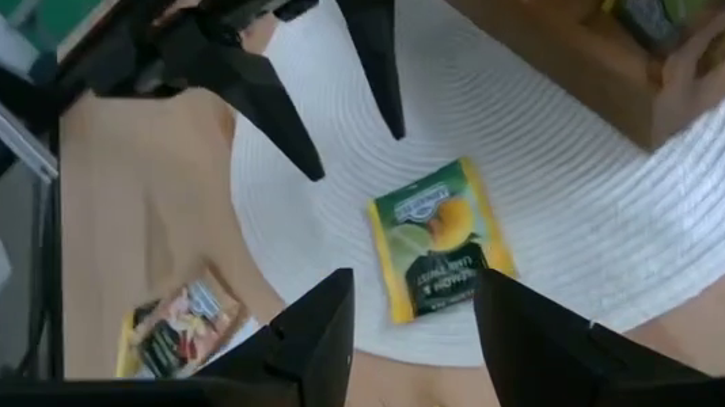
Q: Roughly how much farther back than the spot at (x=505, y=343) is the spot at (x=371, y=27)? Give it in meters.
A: 0.096 m
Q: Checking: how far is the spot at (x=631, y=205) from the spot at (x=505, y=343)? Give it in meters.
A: 0.142 m
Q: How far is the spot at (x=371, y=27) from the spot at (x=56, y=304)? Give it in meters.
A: 0.394 m
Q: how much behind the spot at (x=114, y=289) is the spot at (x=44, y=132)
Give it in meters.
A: 0.187 m
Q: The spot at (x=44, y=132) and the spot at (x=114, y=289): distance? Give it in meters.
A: 0.310 m
